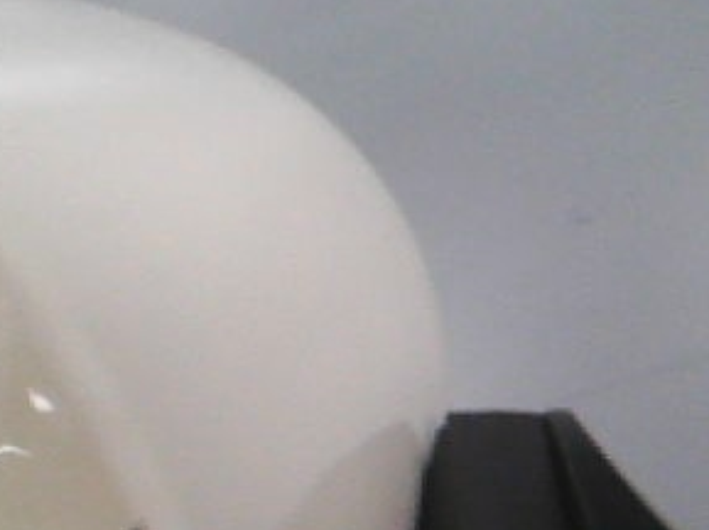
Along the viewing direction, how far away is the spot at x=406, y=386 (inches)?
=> 5.2 inches
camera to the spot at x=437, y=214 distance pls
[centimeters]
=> 138.8 centimeters
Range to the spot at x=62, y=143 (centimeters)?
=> 12.0 centimeters
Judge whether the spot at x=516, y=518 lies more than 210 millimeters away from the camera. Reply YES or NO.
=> NO
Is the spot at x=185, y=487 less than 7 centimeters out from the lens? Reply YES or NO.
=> NO
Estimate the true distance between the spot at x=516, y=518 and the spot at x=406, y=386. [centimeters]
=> 2.3 centimeters
